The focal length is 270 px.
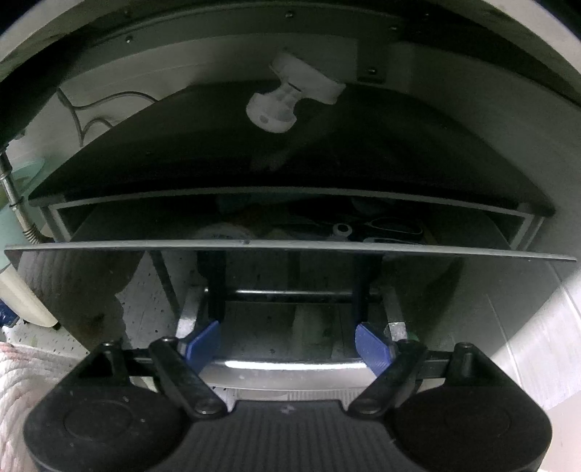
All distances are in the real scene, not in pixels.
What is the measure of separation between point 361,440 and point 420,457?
1.4cm

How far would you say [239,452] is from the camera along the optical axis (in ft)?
0.144

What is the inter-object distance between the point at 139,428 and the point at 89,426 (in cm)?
1.3

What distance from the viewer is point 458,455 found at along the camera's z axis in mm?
37

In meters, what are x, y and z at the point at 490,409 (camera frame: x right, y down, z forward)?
(0.053, 0.039, 0.049)

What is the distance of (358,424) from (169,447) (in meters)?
0.043

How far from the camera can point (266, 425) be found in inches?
2.08

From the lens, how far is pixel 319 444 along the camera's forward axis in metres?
0.047

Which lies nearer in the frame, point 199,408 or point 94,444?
point 94,444

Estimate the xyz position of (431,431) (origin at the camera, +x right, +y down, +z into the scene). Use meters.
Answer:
(0.032, 0.039, 0.047)

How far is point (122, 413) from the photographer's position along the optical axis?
50mm

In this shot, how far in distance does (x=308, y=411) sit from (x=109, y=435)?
48 mm

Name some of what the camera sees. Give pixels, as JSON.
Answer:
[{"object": "drawer", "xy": [291, 250]}, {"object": "handle bar", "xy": [291, 366]}]

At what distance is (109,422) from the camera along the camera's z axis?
0.045 m

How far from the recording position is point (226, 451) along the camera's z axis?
0.144ft

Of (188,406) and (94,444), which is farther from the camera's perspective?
(188,406)

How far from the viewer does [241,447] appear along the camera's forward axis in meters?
0.045
